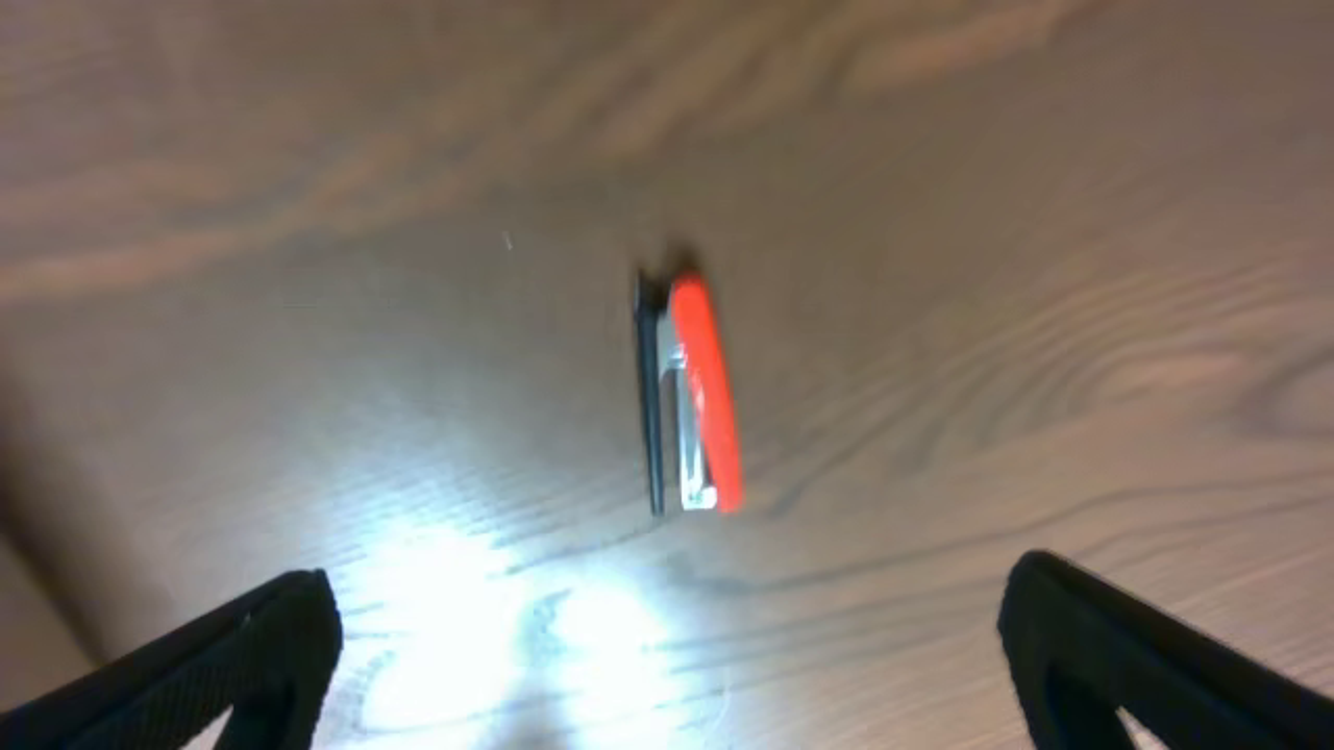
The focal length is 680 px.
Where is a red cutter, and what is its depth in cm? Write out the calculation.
Location: (678, 344)
Edge pixels: (676, 278), (698, 509)
Span in pixels = √((698 − 676)² + (509 − 278)²) = 232 px
Actual span ≈ 10.7 cm
Distance from the camera = focal length × actual span ÷ span in pixels = 680 × 10.7 ÷ 232 = 31.4 cm
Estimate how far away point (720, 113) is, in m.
0.28
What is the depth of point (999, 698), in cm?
37.4
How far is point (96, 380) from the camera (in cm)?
26.6
